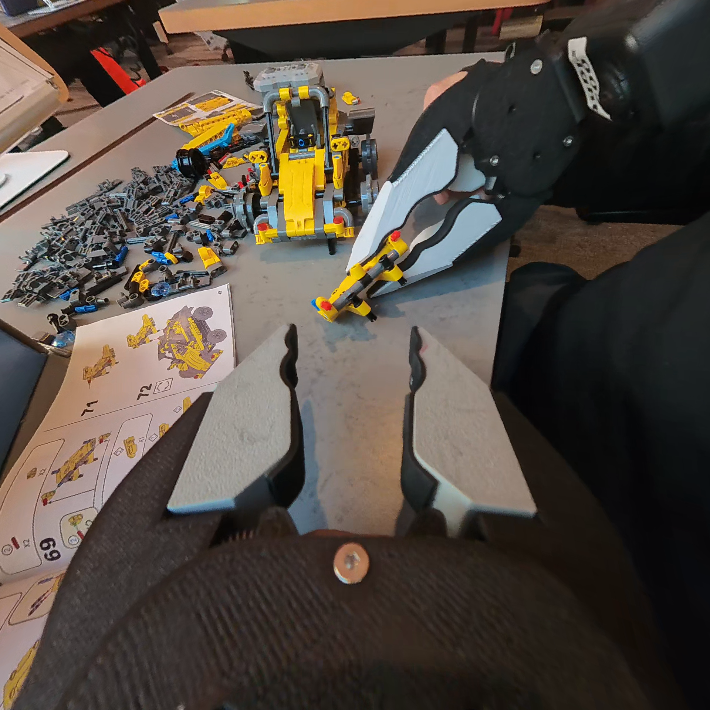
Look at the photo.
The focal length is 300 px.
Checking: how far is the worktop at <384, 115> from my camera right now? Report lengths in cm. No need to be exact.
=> It's about 41 cm away.
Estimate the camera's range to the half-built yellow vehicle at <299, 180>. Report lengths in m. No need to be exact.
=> Looks like 0.25 m.
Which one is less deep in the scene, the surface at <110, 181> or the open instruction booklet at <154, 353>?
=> The open instruction booklet at <154, 353> is nearer the lens.
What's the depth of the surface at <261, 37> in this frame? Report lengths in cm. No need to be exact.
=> It's about 61 cm away.
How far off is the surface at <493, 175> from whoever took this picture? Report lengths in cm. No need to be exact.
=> That's 19 cm.
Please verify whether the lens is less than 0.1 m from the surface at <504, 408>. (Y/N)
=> Y
